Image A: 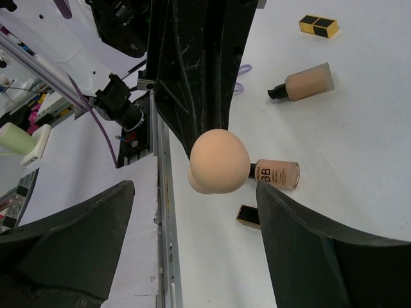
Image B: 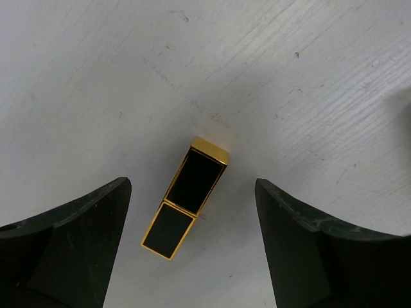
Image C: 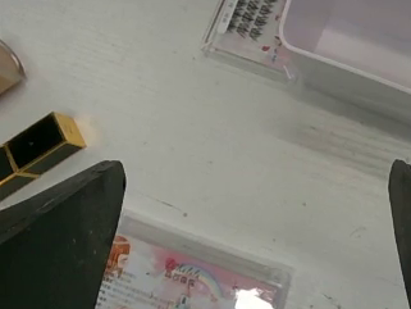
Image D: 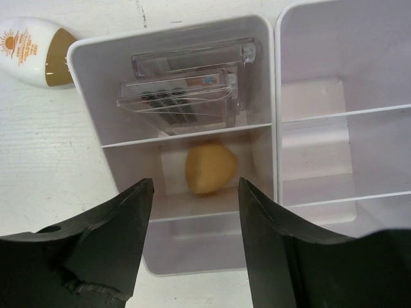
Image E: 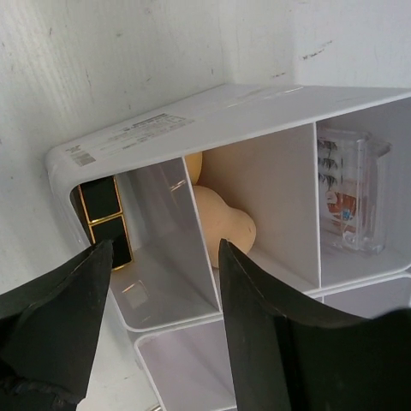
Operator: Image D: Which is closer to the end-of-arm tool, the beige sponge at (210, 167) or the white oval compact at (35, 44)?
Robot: beige sponge
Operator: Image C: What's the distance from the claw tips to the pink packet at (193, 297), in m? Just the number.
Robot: 0.174
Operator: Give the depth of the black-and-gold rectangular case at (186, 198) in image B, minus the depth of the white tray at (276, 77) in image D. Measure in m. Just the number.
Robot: 0.028
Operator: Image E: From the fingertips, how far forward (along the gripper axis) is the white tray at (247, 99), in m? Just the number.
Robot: 0.083
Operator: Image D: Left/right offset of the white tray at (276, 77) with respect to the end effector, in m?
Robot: 0.039 to the right
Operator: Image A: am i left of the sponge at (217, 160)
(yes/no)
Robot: Yes
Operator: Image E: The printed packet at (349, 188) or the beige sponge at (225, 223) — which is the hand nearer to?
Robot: beige sponge
